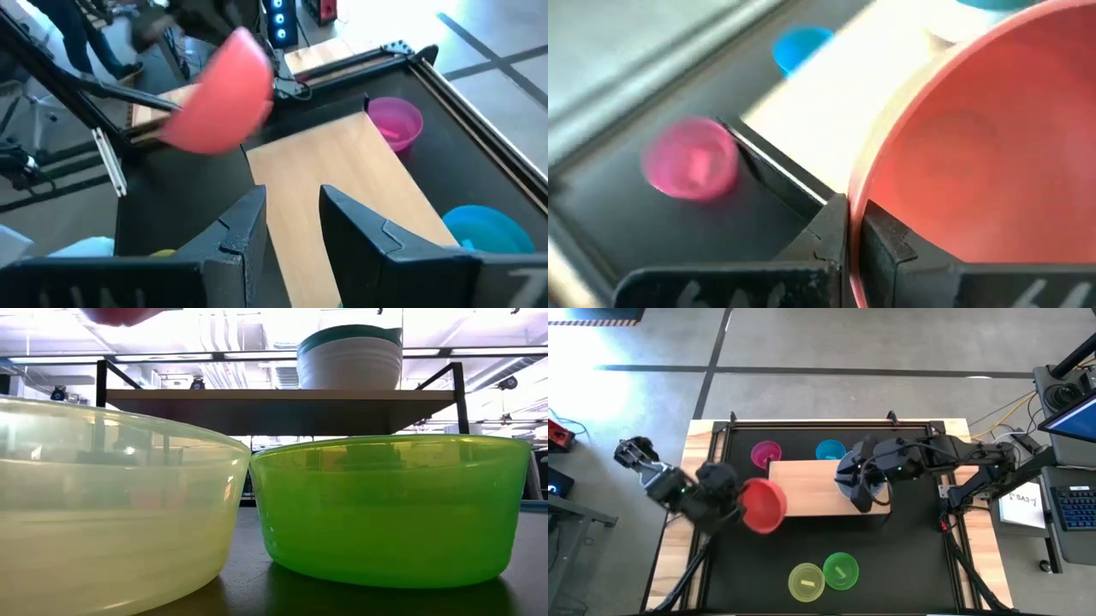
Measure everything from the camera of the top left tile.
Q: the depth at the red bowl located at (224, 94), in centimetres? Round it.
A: Approx. 25 centimetres
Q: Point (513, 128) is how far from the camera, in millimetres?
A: Approx. 1513 millimetres
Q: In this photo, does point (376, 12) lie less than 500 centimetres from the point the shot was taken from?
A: Yes
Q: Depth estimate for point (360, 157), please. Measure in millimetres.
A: Approx. 389 millimetres
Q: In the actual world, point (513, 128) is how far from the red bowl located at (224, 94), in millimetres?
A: Approx. 1864 millimetres
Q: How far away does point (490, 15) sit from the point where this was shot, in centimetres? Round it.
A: Approx. 217 centimetres
